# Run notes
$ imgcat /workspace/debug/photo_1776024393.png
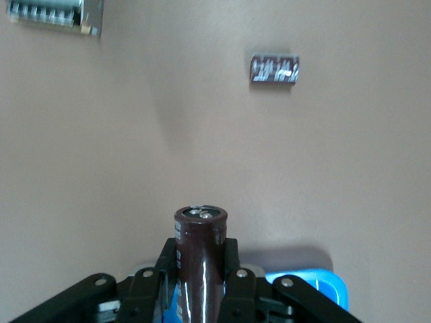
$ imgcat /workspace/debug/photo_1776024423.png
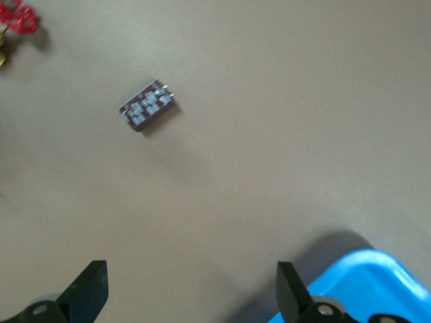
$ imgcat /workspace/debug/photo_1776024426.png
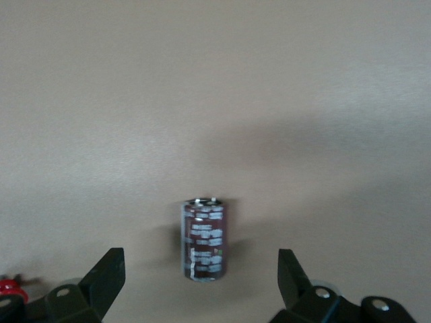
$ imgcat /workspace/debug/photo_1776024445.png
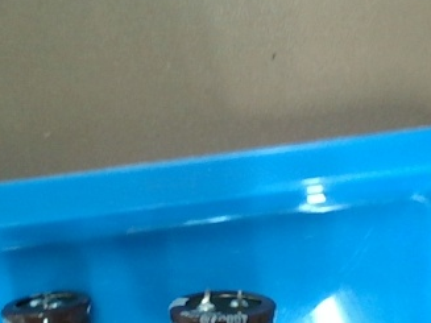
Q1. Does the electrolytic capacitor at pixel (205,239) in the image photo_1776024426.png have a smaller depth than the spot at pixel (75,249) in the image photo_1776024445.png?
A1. Yes

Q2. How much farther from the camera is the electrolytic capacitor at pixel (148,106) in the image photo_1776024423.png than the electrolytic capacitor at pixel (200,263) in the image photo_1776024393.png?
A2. 4.9 in

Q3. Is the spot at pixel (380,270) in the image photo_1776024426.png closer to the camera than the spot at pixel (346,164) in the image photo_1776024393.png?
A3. Yes

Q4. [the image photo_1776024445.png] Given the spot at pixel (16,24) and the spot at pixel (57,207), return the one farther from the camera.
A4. The spot at pixel (16,24)

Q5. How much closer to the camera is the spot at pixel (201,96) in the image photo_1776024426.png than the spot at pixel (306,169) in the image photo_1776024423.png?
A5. 4.1 in

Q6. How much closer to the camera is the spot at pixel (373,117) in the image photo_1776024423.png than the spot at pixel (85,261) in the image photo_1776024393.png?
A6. 2.3 in

